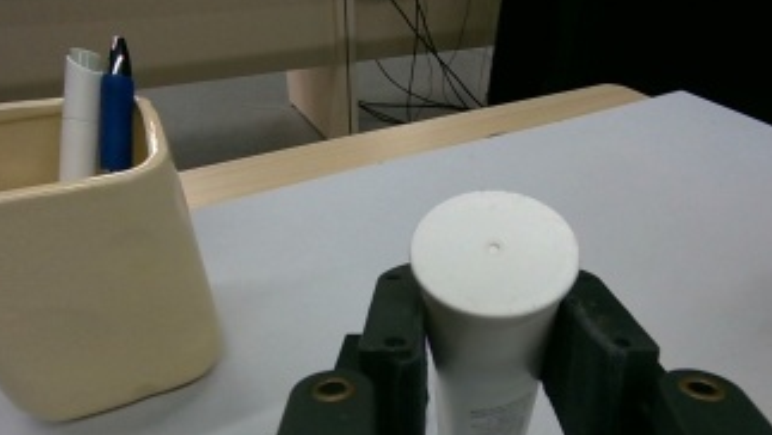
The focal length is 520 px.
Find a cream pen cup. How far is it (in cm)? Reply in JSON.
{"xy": [65, 280], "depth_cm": 17.8}
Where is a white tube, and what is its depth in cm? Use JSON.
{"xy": [491, 319], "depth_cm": 8.2}
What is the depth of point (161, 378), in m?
0.224
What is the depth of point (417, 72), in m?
2.056
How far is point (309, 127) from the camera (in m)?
2.053
